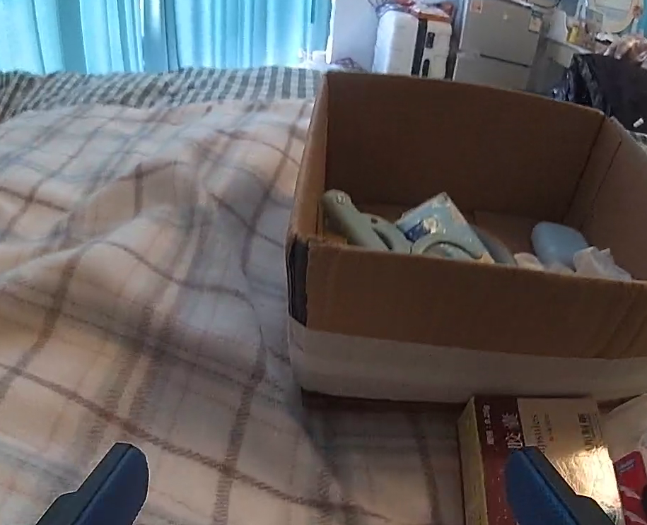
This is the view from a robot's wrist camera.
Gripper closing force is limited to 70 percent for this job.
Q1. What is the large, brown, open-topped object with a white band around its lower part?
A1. It is an open cardboard box.

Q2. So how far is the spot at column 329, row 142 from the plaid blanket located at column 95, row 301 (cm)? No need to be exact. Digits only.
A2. 19

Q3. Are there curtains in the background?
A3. Yes, there are.

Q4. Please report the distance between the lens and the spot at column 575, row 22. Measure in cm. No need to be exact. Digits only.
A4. 176

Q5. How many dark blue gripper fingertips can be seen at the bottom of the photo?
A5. There are two dark blue gripper fingertips.

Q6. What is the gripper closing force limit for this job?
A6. The gripper closing force limit is 70 percent.

